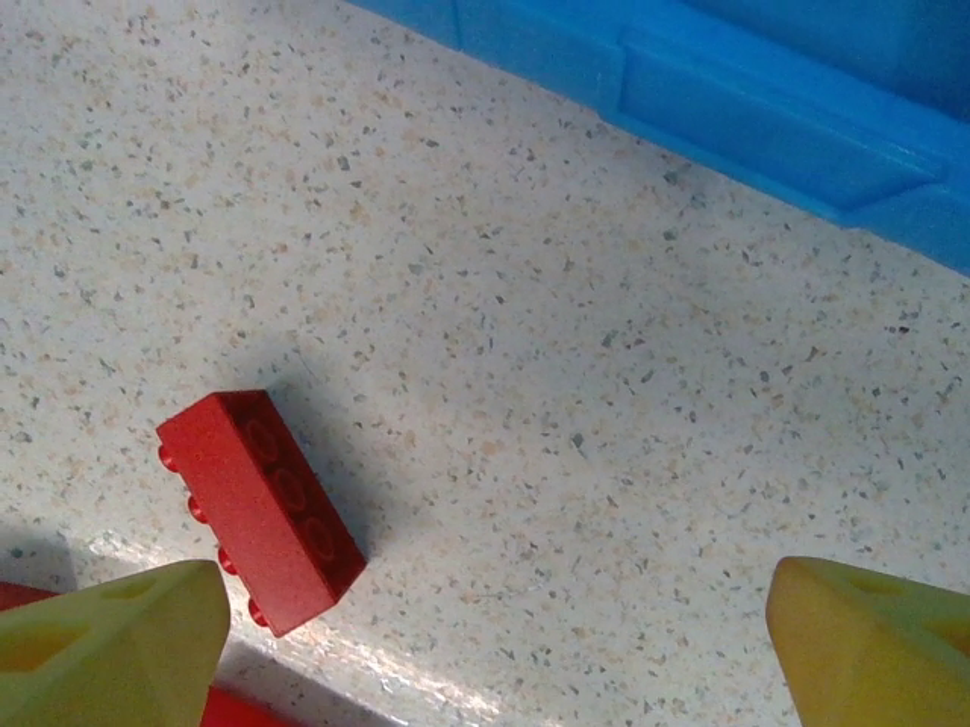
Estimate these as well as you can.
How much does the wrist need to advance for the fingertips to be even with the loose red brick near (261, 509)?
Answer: In the gripper's forward direction, the gap from the tips to the loose red brick near (261, 509) measures 2.0 inches.
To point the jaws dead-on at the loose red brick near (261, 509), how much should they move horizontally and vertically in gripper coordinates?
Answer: The alignment correction needed for the loose red brick near (261, 509) in the gripper's own frame is 2.3 inches left and 1.1 inches down.
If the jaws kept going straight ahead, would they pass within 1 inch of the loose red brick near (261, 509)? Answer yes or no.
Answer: No.
